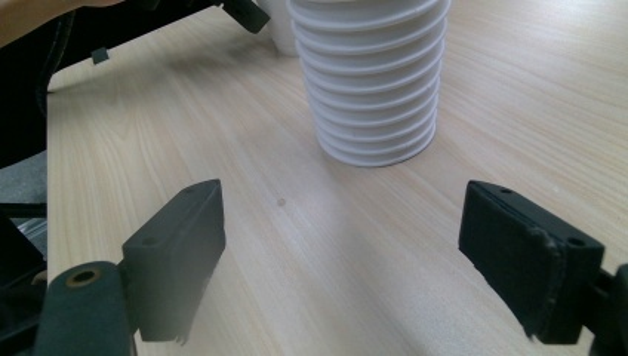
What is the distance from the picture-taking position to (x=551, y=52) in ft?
0.863

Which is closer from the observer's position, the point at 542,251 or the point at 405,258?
the point at 542,251

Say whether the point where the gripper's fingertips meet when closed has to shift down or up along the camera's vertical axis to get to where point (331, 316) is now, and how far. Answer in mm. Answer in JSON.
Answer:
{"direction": "down", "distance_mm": 62}

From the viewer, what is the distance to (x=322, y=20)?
0.152 metres

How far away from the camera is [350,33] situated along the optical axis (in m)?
0.152

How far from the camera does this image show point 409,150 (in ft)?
0.689

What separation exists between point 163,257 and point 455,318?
0.136 meters

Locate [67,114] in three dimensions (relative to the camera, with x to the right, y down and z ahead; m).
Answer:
(-0.267, -0.068, 0.346)

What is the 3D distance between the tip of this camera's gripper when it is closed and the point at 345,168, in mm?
110

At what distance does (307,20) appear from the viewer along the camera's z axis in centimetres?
15.8

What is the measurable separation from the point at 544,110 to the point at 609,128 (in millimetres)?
37

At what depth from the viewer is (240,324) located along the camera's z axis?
0.536 feet

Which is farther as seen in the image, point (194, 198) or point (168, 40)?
point (168, 40)

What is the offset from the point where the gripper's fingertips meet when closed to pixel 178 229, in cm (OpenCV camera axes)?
(-3.8, 0.5, -4.2)

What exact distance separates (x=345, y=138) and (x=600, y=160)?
150 mm

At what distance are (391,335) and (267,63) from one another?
28.5 cm

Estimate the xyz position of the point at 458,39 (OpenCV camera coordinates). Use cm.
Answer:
(13.7, -13.0, 30.2)

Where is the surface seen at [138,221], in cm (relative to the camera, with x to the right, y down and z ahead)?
(-12.1, 3.1, 22.2)

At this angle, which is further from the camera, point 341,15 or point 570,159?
point 570,159

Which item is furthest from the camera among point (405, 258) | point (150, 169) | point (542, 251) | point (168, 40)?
point (168, 40)

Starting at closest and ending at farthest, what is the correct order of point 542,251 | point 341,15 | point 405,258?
point 542,251 → point 341,15 → point 405,258

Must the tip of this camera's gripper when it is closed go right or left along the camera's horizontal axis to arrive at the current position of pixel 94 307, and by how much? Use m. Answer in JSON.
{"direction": "left", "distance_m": 0.045}

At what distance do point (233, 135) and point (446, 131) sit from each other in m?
0.166

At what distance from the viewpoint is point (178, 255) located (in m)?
0.067

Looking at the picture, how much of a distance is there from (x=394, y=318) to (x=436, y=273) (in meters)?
0.031

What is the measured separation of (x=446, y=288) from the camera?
0.513 feet

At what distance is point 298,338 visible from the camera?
15.4 cm
